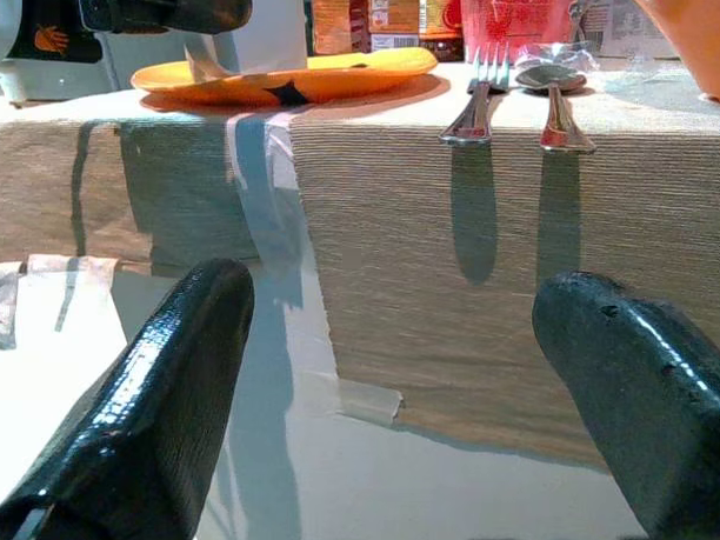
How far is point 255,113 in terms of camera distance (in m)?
0.27

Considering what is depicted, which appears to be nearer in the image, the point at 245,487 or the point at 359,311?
the point at 359,311

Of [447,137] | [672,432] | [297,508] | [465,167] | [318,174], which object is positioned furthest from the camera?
[297,508]

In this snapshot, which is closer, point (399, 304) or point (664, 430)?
point (664, 430)

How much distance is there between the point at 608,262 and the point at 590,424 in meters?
0.16

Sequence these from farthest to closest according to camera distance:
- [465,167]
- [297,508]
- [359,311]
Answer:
[297,508] > [359,311] > [465,167]

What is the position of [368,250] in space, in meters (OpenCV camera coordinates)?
(0.005, -0.011, 0.267)

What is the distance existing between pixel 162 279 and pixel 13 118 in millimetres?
149

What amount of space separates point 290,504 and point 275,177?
13.29 inches

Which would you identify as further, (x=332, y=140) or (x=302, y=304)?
(x=302, y=304)

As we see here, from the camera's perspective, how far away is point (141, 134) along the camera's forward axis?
0.28 meters

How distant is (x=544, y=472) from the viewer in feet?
1.04

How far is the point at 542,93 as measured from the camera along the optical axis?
0.951 feet

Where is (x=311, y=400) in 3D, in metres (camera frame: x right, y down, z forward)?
(-0.038, 0.102, 0.371)

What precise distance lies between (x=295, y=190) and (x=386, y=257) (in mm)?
63

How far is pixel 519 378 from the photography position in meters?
0.28

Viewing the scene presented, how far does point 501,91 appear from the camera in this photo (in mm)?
299

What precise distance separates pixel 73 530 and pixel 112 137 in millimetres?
288

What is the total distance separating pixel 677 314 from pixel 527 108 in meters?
0.20

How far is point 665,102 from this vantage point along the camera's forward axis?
0.796 ft

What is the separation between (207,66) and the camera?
282 mm

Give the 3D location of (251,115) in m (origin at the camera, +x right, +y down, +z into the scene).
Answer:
(-0.062, -0.087, 0.266)

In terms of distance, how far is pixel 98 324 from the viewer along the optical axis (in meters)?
0.32
